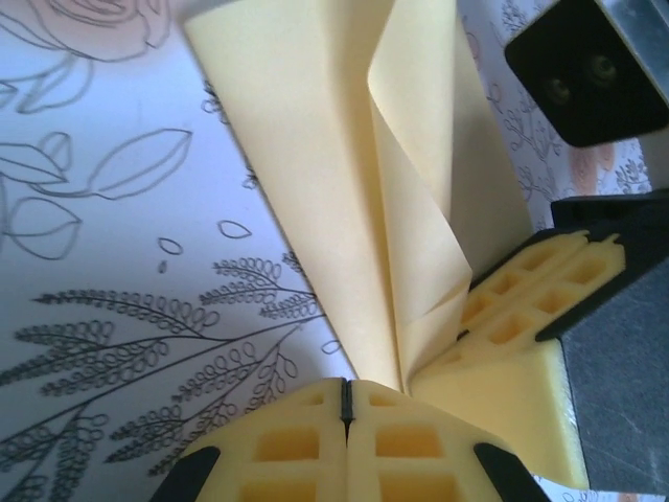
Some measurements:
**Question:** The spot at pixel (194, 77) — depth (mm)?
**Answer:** Roughly 79 mm.

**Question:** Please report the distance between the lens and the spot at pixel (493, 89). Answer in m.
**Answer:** Roughly 0.153 m.

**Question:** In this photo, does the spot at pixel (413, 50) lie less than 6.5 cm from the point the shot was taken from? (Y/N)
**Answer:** N.

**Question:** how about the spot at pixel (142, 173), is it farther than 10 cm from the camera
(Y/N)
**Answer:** N.

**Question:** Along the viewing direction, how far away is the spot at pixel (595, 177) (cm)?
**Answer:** Roughly 22.1 cm.

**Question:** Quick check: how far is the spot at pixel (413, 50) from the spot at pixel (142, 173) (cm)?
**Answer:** Roughly 7.2 cm.

